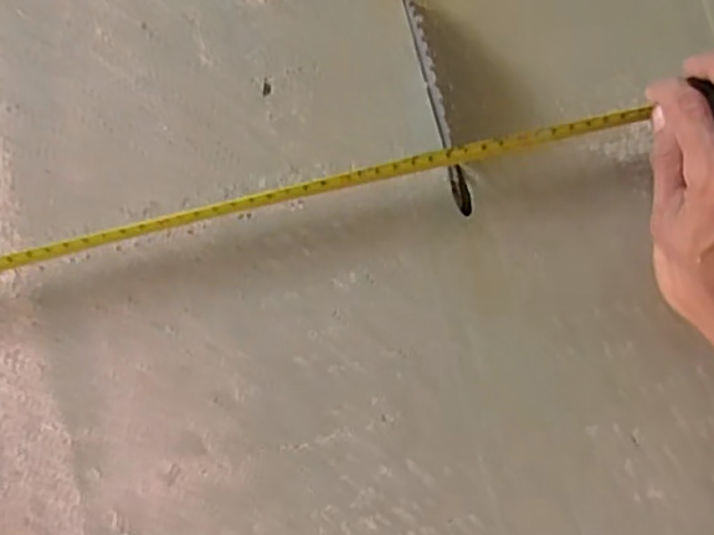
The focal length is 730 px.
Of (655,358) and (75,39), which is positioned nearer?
(655,358)

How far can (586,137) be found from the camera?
1.337 ft

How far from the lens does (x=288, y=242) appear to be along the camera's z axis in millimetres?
407

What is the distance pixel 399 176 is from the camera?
0.408 meters

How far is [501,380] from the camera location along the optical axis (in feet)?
1.271

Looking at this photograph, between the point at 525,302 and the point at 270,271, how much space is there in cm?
14.1

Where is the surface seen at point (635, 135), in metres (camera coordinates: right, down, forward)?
(0.161, -0.076, 0.407)

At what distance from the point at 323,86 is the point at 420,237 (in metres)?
0.106

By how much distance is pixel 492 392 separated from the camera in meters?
0.387

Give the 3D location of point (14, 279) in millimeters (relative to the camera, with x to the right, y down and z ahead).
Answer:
(-186, 6, 413)

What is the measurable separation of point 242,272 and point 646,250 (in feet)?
0.733

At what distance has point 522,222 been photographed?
0.399m

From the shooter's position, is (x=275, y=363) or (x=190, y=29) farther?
(x=190, y=29)

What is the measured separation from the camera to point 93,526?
1.265 feet

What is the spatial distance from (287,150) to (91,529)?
223 mm

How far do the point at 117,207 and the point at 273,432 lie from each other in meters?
0.153

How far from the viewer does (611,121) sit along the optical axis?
39.4cm

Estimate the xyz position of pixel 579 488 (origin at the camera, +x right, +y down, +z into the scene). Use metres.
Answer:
(0.117, 0.116, 0.376)

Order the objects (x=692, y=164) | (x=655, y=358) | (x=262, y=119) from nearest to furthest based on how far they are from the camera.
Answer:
(x=692, y=164)
(x=655, y=358)
(x=262, y=119)

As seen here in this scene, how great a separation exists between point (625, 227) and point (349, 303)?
160mm

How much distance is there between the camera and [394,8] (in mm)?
429

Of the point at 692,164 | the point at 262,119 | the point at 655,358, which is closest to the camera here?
the point at 692,164
